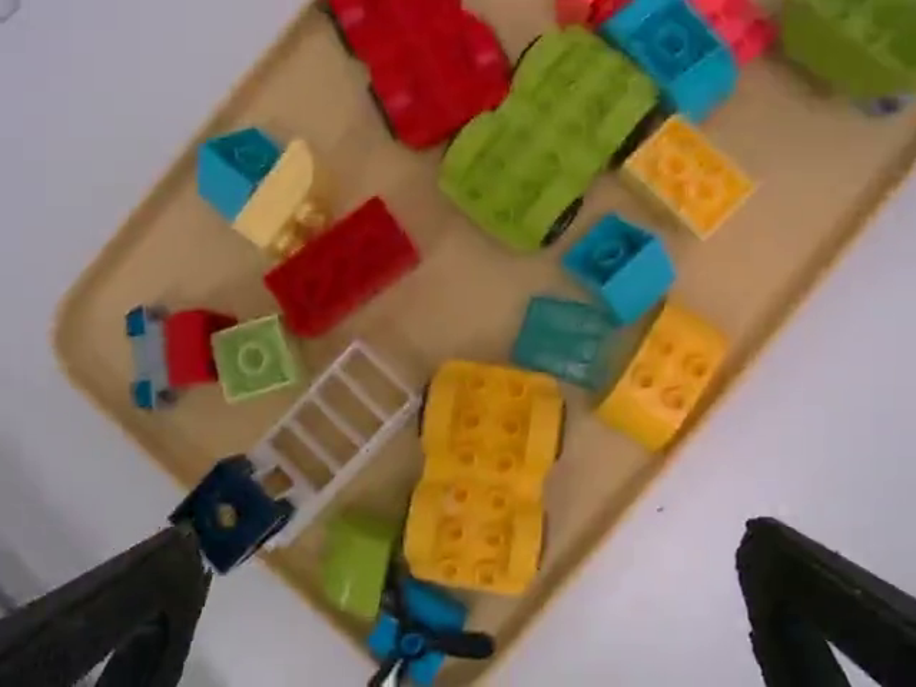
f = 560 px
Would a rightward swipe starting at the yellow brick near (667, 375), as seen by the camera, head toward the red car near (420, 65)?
No.
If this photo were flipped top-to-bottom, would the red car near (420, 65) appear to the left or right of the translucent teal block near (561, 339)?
Left.
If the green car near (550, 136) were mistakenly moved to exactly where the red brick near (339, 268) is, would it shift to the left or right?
Left.
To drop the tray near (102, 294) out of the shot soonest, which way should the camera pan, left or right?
Right.
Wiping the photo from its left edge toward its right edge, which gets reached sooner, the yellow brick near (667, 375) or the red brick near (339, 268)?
The red brick.
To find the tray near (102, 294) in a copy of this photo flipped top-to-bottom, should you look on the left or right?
Left.
